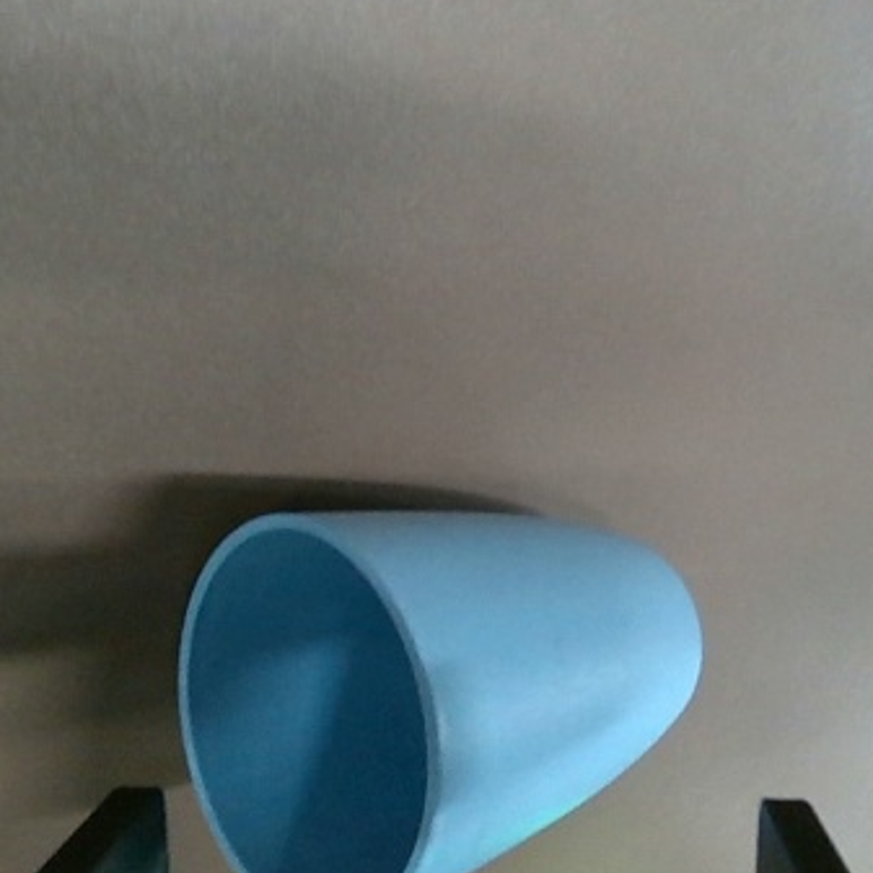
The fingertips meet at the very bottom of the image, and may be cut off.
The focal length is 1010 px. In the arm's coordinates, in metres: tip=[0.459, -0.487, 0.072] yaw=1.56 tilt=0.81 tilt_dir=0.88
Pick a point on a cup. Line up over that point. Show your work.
Cup: at (519, 672)
Spot straight below the gripper: (429, 817)
Gap right in the picture ≈ 0.029 m
Gap up in the picture ≈ 0.008 m
Picture right, in the arm's axes = (cos(yaw), sin(yaw)) = (cos(1.56), sin(1.56)) = (0.011, 1.000)
Picture up, in the arm's axes = (-sin(yaw), cos(yaw)) = (-1.000, 0.011)
Move = gap right × picture right + gap up × picture up = 0.029 × (0.011, 1.000) + 0.008 × (-1.000, 0.011) = (-0.008, 0.029) m
New position = tip + move = (0.459, -0.487) + (-0.008, 0.029) = (0.451, -0.458) m
Distance to move = √((-0.008)² + 0.029²) = 0.030 m
Lined up before the move (within 0.02 m)? 0.030 ≥ 0.02, so no
